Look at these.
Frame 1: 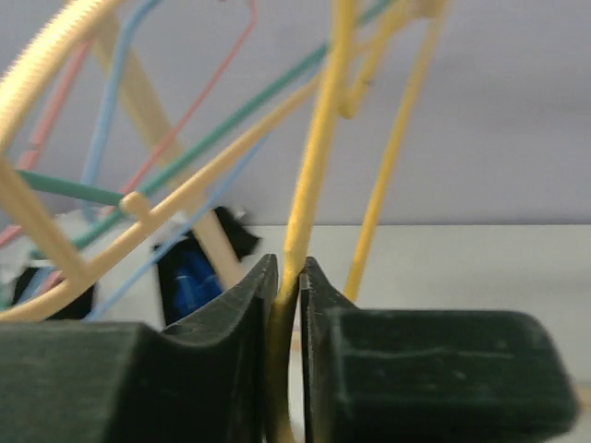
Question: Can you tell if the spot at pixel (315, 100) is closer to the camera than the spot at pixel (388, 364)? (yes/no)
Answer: No

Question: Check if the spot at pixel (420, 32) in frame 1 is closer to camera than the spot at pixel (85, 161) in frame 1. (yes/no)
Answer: Yes

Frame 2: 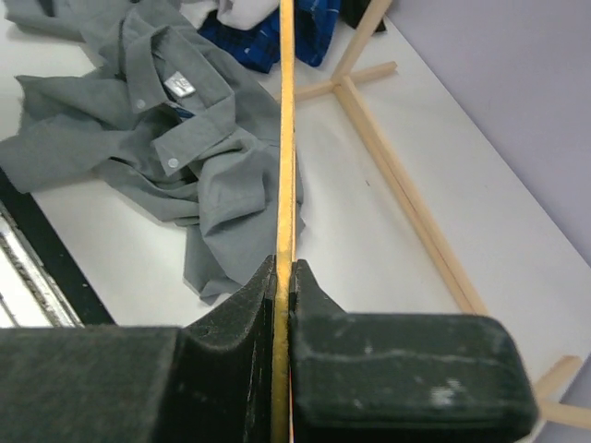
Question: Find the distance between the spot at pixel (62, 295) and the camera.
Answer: The depth is 430 millimeters.

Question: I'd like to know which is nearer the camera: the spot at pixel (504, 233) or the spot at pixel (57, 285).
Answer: The spot at pixel (57, 285) is nearer the lens.

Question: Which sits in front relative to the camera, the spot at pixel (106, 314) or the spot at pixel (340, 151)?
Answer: That would be the spot at pixel (106, 314).

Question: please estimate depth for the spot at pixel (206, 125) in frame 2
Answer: That's 436 millimeters.

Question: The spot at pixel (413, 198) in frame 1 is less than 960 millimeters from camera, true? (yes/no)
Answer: Yes

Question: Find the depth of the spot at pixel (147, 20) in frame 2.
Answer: The camera is 540 millimeters from the spot at pixel (147, 20) in frame 2.

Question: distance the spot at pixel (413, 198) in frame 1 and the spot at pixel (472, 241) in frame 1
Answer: Around 125 millimeters, point to point.

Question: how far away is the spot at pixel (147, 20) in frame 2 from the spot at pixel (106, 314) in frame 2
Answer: That's roughly 427 millimeters.

